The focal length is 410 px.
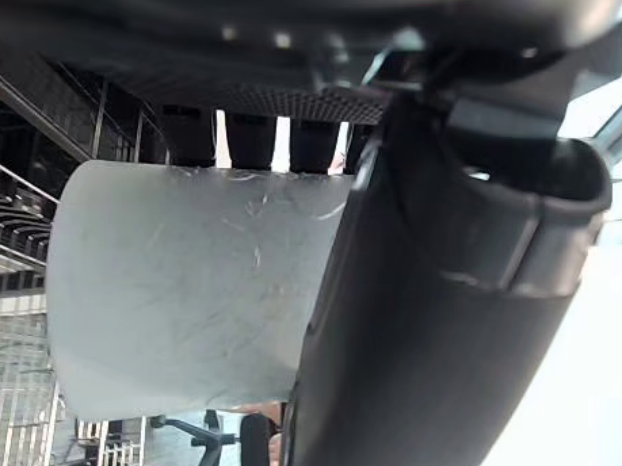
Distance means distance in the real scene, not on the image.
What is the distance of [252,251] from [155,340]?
33 mm

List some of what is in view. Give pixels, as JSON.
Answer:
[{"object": "cup", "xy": [191, 290]}]

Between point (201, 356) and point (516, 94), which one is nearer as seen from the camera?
point (516, 94)

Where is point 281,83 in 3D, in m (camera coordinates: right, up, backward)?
(-0.005, 0.023, -0.061)

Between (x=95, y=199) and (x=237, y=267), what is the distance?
39 mm

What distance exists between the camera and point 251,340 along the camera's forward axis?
4.29 inches

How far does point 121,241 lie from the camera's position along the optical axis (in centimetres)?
10.6

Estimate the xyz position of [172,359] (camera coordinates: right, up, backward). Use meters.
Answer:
(-0.035, -0.032, -0.107)

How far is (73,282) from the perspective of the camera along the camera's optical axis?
0.103 m

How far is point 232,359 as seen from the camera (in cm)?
10.8

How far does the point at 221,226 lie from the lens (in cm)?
11.2

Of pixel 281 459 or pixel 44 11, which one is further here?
pixel 281 459

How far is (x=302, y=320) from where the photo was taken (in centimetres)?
10.9

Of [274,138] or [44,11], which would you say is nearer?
[44,11]

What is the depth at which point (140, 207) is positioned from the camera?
10.8 centimetres

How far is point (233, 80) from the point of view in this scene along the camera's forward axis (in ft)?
0.207

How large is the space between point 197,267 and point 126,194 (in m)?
0.026

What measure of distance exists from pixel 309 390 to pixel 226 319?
0.139 feet
